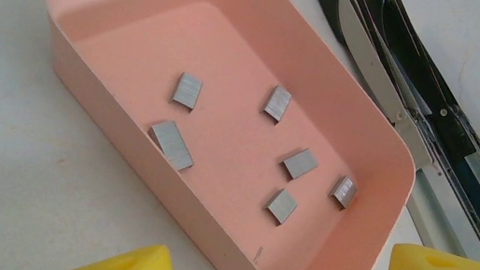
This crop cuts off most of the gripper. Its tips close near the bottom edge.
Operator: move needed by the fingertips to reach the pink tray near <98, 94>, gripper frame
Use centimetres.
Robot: 7.1 to the left / 2.1 up / 6.5 forward
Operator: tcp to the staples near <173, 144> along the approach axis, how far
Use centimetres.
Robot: 9.0
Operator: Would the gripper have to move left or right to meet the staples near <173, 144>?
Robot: left
